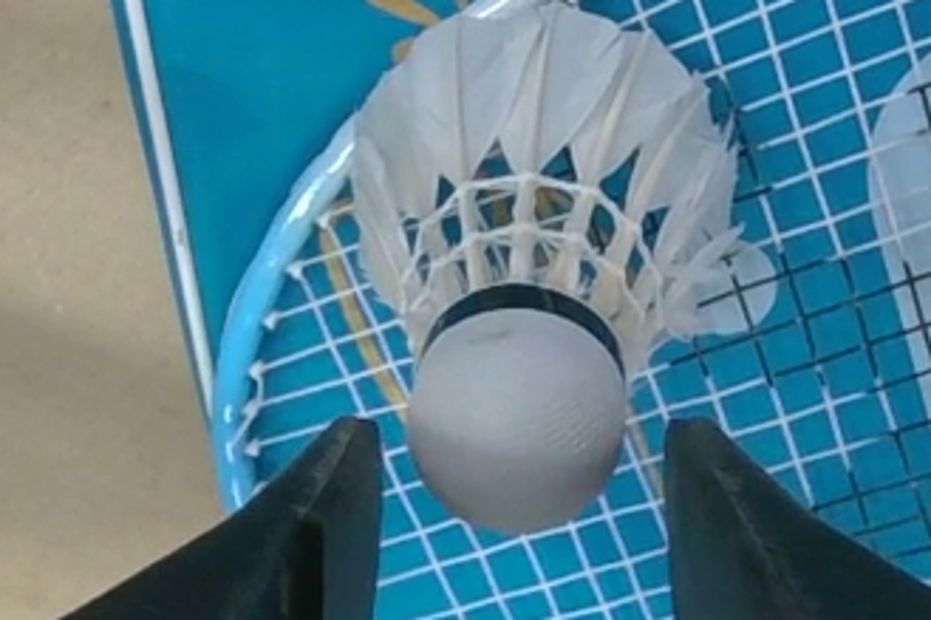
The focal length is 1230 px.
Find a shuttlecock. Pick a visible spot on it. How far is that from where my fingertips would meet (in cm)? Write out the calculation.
Where the fingertips would meet: pixel (522, 437), depth ≈ 15.0 cm
Shuttlecock: pixel (541, 142), depth ≈ 17.4 cm
Forward = object depth - fingertip depth = 17.4 - 15.0 = 2.4 cm
Right of the fingertips ≈ 0.3 cm
Down from the fingertips ≈ -3.9 cm
Straight-line distance = √(forward² + right² + down²) = √(2.4² + 0.3² + (-3.9)²) = 4.6 cm
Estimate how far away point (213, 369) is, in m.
0.228
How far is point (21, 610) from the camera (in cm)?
28.2
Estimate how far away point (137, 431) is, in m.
0.259
